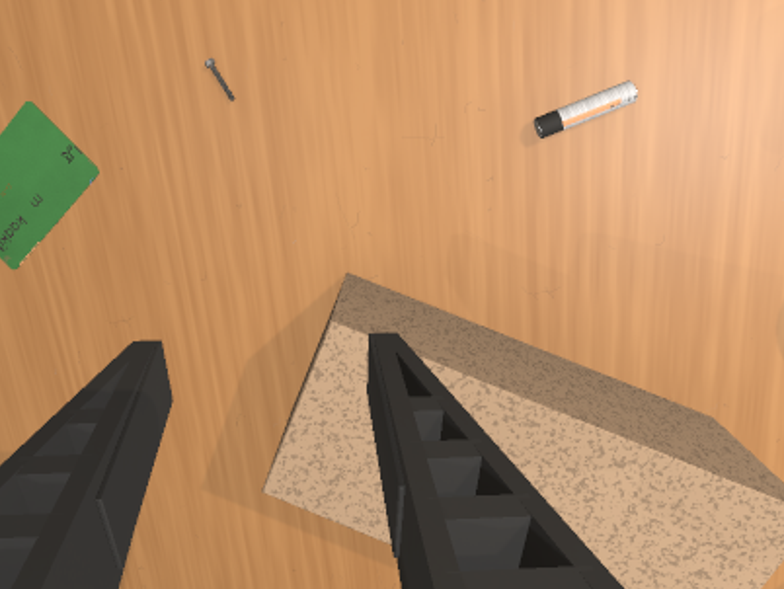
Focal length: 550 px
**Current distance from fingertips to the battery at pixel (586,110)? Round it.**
~22 centimeters

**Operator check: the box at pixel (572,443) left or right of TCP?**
right

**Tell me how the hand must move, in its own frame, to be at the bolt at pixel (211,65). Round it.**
left 4 centimeters / up 3 centimeters / forward 21 centimeters

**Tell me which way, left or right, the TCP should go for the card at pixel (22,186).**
left

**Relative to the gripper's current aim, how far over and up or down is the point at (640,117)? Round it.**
right 17 centimeters / up 1 centimeter

